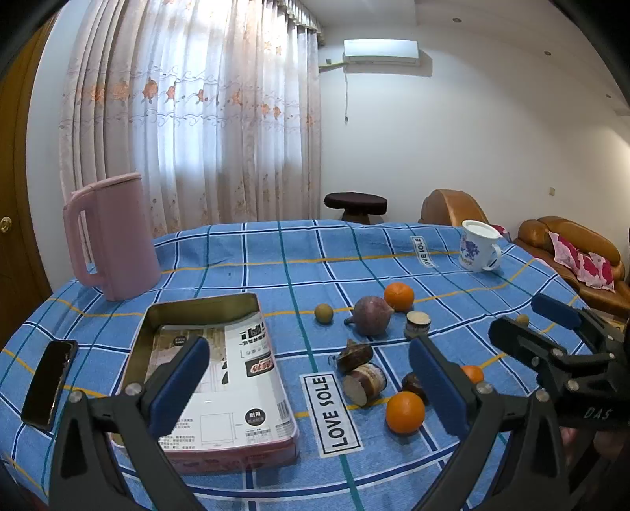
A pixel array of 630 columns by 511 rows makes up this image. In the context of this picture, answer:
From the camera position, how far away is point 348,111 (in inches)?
86.44

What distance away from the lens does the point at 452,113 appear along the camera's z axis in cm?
178.7

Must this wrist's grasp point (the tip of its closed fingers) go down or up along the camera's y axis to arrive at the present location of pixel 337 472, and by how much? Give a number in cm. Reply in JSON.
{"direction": "down", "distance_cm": 12.5}

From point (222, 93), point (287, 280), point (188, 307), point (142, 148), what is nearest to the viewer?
point (188, 307)

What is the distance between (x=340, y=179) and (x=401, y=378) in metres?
2.587

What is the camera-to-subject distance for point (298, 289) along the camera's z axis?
388 millimetres

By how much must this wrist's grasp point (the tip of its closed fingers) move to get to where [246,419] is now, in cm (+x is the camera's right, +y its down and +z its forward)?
(-5.6, 10.2, 5.2)

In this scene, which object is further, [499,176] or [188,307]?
[499,176]

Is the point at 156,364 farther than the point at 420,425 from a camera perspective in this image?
Yes

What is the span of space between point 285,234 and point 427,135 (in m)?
2.396

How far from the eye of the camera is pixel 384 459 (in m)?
0.145

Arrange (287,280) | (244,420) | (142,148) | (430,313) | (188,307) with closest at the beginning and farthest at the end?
(244,420) → (188,307) → (430,313) → (287,280) → (142,148)

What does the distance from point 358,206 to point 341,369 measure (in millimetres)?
2021

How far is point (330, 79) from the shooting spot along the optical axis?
2.073 m

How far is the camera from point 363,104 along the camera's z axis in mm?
2108

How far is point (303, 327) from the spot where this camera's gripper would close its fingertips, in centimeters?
18.1

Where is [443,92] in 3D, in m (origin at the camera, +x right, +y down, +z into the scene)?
(1.428, -1.859, 1.715)

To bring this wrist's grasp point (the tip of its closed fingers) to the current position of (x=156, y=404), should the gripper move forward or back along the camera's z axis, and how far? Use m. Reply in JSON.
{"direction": "back", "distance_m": 0.073}

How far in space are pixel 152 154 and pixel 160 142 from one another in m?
0.088

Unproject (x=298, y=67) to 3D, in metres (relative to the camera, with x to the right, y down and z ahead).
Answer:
(-0.090, -1.903, 1.672)

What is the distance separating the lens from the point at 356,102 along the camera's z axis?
2.115m

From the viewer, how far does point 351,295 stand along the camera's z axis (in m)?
0.377

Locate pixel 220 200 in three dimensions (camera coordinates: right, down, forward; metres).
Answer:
(-0.538, -0.421, 1.373)

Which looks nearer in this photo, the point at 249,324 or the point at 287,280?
the point at 249,324

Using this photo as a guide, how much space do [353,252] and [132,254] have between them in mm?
430

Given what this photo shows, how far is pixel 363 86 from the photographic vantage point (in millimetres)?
2007

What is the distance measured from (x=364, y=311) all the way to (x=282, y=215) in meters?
1.893
